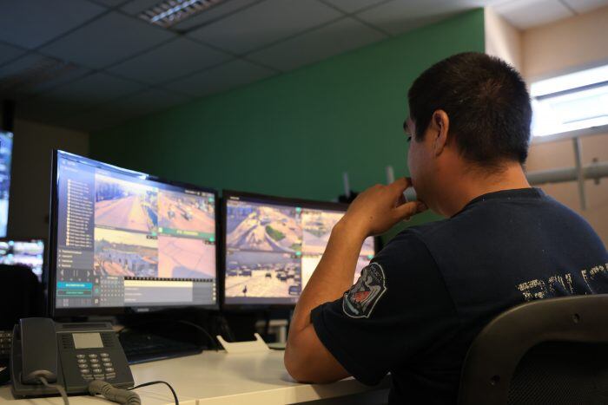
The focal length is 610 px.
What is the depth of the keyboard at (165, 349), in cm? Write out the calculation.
Edges: (122, 348), (201, 348)
Physical size ≈ 19.1 cm
Apparent size = 201 − 122 = 79 px
Depth = focal length × physical size / apparent size = 610 × 19.1 / 79 = 147.5 cm
